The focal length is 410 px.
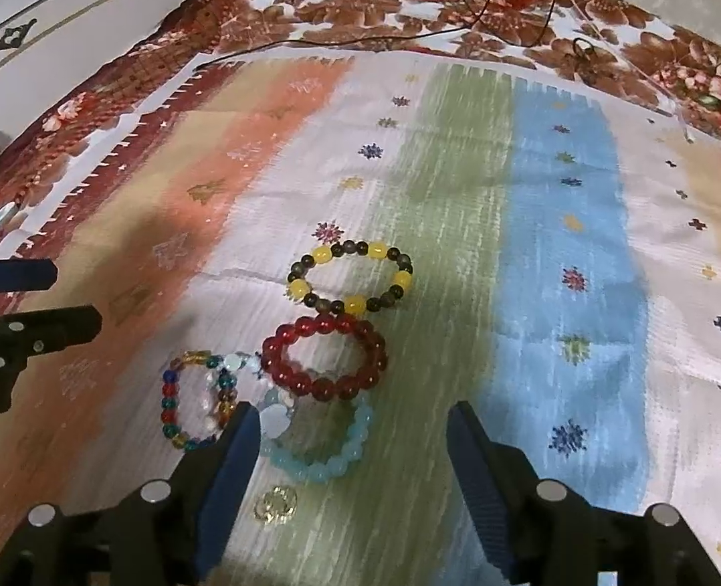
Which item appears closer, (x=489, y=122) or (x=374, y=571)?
(x=374, y=571)

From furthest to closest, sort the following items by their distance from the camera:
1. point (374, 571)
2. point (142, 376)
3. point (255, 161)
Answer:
1. point (255, 161)
2. point (142, 376)
3. point (374, 571)

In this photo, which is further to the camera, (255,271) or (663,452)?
(255,271)

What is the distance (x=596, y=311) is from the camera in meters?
0.252

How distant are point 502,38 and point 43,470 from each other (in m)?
0.792

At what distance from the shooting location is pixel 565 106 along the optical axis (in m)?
0.431

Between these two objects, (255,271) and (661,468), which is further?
(255,271)

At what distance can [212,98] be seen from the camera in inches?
19.52

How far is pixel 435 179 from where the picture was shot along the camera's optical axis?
350 millimetres

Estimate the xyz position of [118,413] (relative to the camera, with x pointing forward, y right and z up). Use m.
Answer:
(0.228, -0.160, -0.077)

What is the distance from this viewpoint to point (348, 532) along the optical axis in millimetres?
187

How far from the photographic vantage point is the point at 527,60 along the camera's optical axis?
51.6cm

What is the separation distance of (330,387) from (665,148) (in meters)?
0.485

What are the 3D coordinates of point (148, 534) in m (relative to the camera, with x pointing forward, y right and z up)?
(0.058, -0.039, -0.044)

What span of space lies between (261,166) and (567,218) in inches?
11.10

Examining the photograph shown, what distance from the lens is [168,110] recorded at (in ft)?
1.617

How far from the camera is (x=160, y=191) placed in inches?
14.71

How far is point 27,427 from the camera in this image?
21.4cm

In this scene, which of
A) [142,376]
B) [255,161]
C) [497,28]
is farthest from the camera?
[497,28]

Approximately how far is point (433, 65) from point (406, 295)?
390 mm

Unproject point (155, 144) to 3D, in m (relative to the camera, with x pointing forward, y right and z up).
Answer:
(0.439, -0.251, 0.185)

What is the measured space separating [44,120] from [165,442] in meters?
0.693

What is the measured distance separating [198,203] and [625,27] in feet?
2.647
